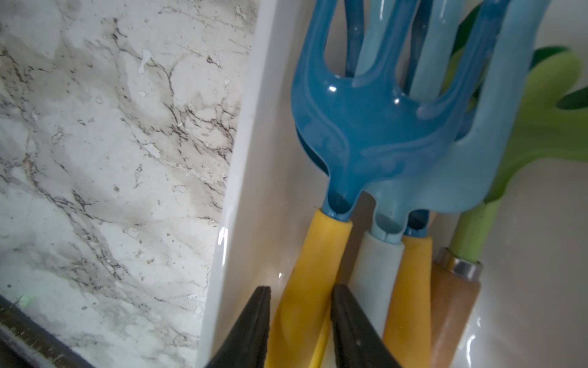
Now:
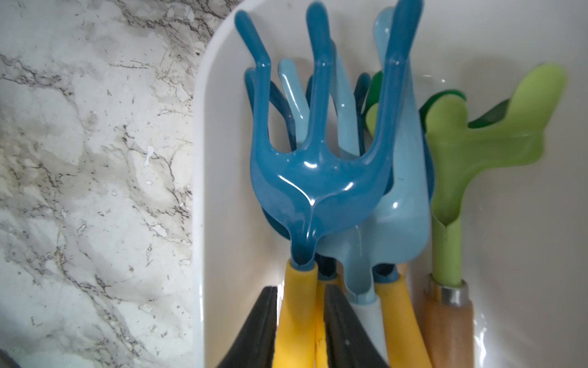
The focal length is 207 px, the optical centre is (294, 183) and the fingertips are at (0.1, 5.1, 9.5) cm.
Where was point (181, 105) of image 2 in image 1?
[188, 5]
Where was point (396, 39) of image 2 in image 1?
out of view
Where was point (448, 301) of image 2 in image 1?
[461, 274]
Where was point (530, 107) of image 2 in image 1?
out of view
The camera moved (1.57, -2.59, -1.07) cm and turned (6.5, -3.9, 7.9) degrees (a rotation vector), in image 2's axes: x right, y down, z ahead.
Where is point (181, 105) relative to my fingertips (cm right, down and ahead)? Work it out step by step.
Same point in image 1: (188, 5)
Lens distortion: small, but non-square pixels can throw off triangulation
Estimated depth ≈ 16.3 cm
Right of the camera ≈ -9.0 cm
Down from the camera ≈ -5.7 cm
From the fingertips = (right, down, depth) - fingertips = (-9.0, -5.7, 16.3) - (0.1, 5.1, 9.5) = (-9.1, -10.8, 6.8) cm
Between the fingers? no
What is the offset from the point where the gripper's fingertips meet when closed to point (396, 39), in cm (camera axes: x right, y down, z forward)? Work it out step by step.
Same point in image 1: out of view, so can't triangulate
Estimated depth ≈ 8.5 cm
Right of the camera ≈ 4.2 cm
Down from the camera ≈ -5.5 cm
From the fingertips = (right, down, depth) - fingertips = (4.2, -5.5, 8.5) - (0.1, 5.1, 9.5) = (4.1, -10.6, -1.0) cm
Between the fingers? no
